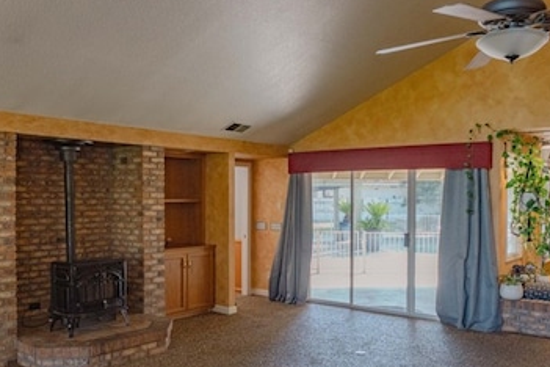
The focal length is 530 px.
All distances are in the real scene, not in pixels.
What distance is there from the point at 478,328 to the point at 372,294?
1.68 m

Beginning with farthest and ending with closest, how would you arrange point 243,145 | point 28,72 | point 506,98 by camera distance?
1. point 243,145
2. point 506,98
3. point 28,72

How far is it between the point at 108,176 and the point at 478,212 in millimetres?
4621

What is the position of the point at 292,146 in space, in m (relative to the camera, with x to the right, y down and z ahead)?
(0.27, -0.56, 8.12)

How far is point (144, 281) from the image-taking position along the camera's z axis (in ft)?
20.9

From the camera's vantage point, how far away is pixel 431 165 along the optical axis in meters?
6.76

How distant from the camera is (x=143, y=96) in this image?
17.8 feet

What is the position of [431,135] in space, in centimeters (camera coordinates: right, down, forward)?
(204, -62, 682)

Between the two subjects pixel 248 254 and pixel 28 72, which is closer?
pixel 28 72

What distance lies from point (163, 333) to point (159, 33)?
3.04 meters

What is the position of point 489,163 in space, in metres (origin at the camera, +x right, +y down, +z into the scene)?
(2.62, -0.24, 6.35)

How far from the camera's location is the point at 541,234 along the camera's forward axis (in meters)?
6.62

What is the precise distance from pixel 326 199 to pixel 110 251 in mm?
3154

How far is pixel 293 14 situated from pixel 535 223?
408 cm

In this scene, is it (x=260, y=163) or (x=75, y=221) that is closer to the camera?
(x=75, y=221)

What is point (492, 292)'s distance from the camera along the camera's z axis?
623 centimetres

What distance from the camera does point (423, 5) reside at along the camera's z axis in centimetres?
529

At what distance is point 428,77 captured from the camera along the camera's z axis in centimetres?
685

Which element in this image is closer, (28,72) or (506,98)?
(28,72)

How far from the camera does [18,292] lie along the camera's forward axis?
233 inches

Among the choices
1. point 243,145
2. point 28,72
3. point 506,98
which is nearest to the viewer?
point 28,72

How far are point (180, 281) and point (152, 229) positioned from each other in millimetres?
1004

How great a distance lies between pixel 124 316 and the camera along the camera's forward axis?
5.73 m
